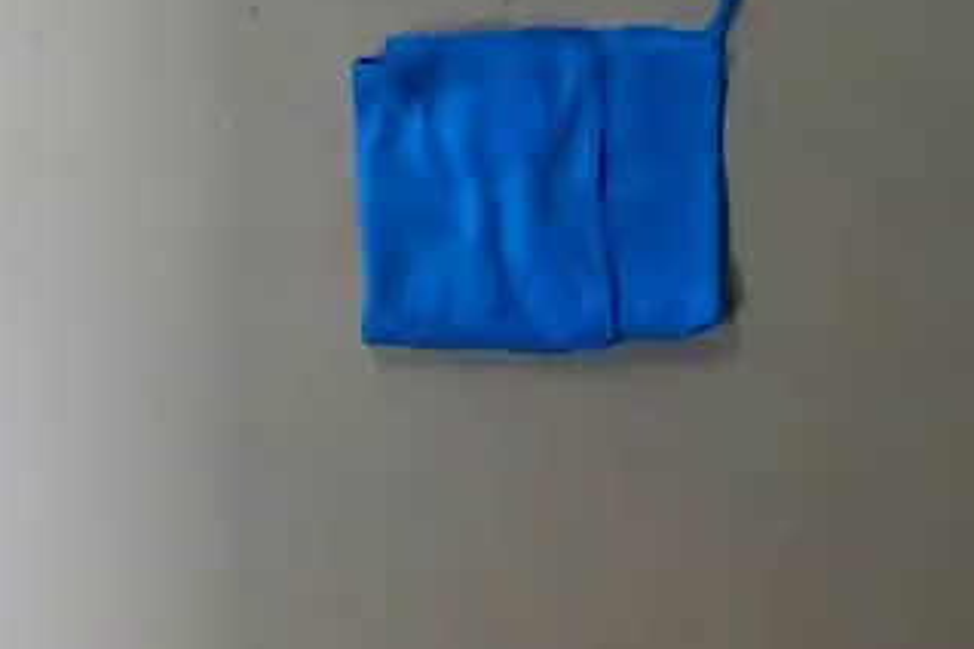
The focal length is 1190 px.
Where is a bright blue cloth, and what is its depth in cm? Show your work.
Position in the image: (537, 163)
Endpoints: (356, 151), (720, 138)
Apparent size = sqrt((720 - 356)^2 + (151 - 138)^2) = 364 px
Actual size: about 17.1 cm
Distance = focal length * actual size / apparent size = 1190 * 17.1 / 364 = 55.9 cm
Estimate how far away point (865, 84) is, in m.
0.550
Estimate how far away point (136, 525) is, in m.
0.596
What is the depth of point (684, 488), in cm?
58.5
